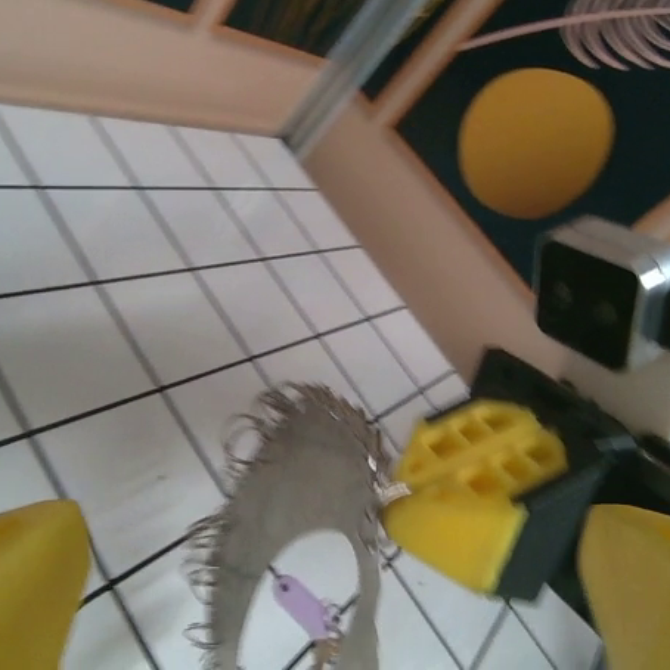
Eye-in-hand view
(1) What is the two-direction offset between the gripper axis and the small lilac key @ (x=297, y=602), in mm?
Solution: To center the small lilac key @ (x=297, y=602) on the tool axis, the gripper moves 22 millimeters to the left and 268 millimeters down.
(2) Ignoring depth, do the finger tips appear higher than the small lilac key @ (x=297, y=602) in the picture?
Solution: Yes.
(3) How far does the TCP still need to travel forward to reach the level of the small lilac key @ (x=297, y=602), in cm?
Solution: About 19.3 centimeters.
